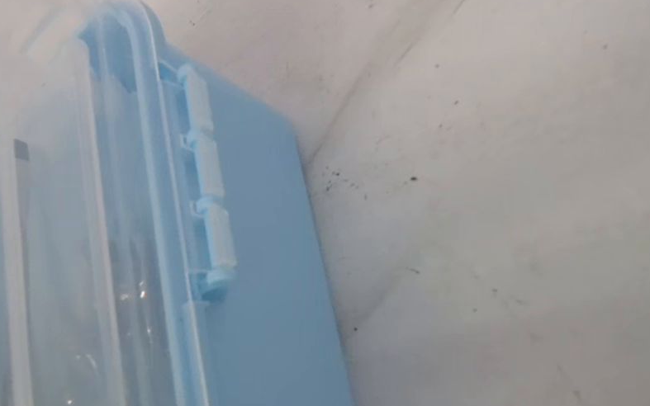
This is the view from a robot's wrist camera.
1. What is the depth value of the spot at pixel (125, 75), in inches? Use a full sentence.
The spot at pixel (125, 75) sits 5.1 inches from the camera.
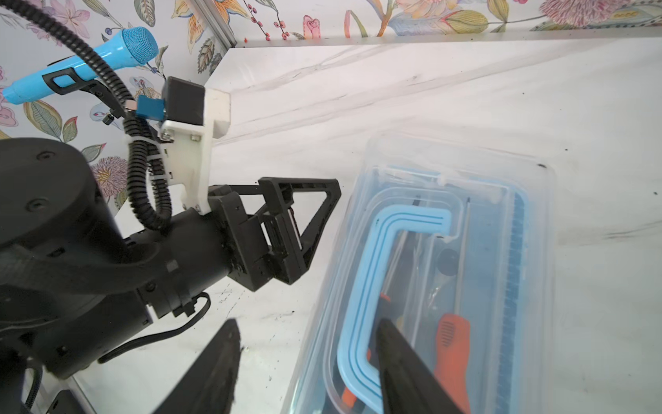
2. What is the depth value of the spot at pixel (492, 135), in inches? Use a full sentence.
The spot at pixel (492, 135) sits 14.3 inches from the camera.
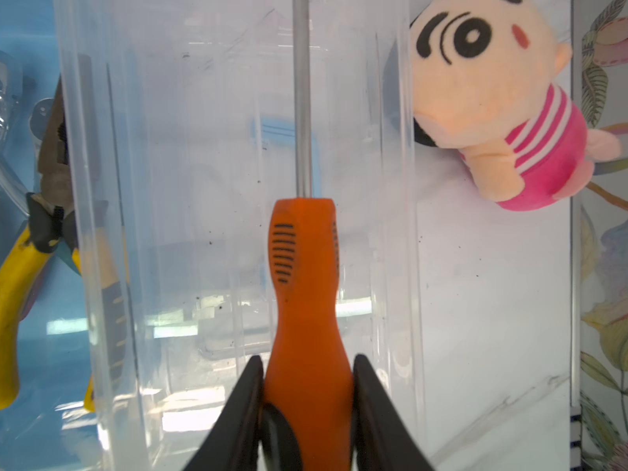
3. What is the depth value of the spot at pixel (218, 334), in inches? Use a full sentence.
The spot at pixel (218, 334) sits 8.8 inches from the camera.
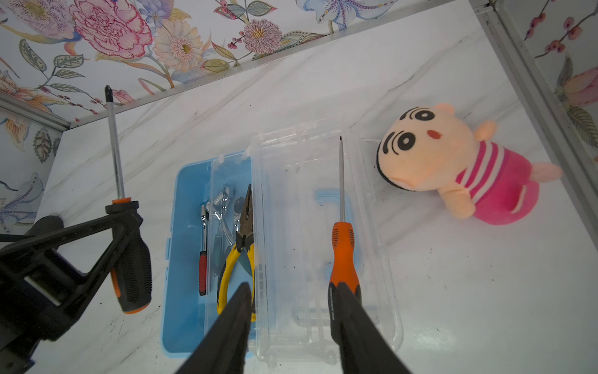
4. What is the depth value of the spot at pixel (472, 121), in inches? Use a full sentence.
The spot at pixel (472, 121) sits 12.7 inches from the camera.
